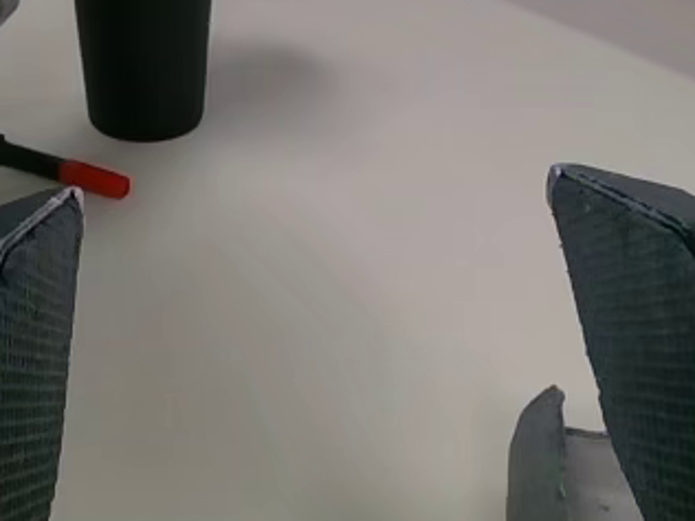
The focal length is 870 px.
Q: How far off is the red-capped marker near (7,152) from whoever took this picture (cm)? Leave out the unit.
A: 38.1
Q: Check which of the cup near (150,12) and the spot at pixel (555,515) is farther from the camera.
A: cup near (150,12)
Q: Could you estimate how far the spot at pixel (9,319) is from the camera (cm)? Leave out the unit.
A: 7.2
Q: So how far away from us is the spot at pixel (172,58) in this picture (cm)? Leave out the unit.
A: 39.9
